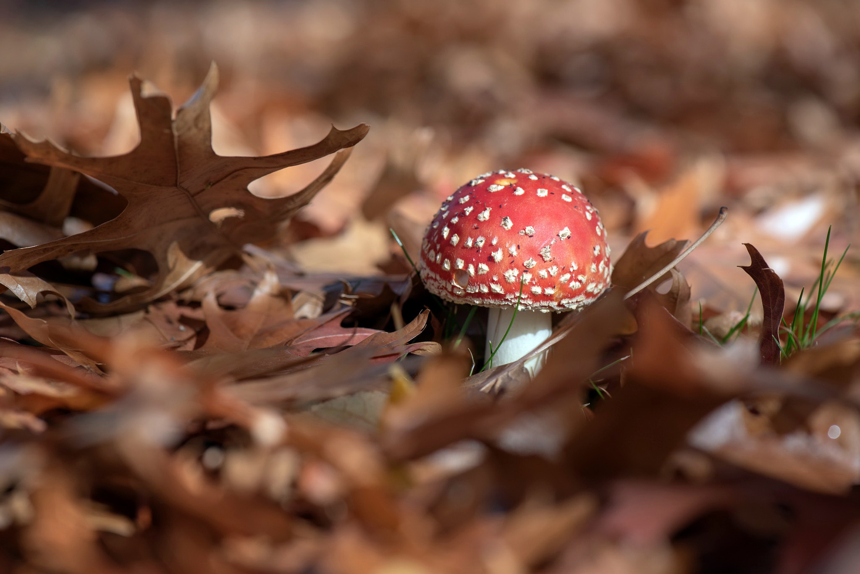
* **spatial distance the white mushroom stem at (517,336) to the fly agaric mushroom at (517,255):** 4 centimetres
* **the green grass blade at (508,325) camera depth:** 28 centimetres
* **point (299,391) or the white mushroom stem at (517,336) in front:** point (299,391)
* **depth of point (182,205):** 27 centimetres
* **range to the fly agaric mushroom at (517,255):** 25 centimetres
